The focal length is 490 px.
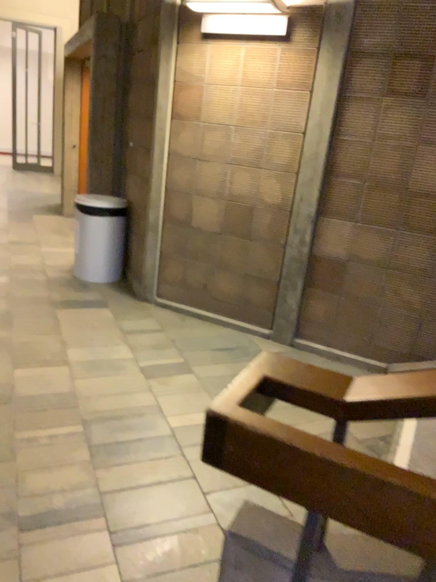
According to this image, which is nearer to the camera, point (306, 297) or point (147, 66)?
point (306, 297)

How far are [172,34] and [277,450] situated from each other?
10.8ft

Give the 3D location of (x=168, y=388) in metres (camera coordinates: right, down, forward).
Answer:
(-0.28, 0.59, 2.77)

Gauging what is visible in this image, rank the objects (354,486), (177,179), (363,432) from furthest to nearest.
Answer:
(177,179) → (363,432) → (354,486)

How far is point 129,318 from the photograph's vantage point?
3660 mm

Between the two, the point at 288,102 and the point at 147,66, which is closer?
the point at 288,102

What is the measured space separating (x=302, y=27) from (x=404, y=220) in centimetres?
135

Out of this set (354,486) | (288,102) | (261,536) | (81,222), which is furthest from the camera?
(81,222)

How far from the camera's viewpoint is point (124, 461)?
6.96 ft

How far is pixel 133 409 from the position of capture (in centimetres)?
253

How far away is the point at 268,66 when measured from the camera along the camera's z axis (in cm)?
318

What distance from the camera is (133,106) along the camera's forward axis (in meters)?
4.42

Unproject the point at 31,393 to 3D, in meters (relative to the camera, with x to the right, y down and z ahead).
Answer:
(-0.97, 0.57, 2.55)

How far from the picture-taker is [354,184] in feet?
10.1

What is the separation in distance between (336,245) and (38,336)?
6.73ft

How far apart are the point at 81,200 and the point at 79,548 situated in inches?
123

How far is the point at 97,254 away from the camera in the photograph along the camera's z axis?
429 centimetres

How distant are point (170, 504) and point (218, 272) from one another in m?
2.03

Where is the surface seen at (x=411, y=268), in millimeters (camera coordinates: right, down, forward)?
(1209, -102, 3037)

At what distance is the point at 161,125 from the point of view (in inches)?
141

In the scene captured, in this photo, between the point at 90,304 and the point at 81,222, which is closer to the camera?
the point at 90,304

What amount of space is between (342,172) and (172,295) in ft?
5.34

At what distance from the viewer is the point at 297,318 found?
345 cm
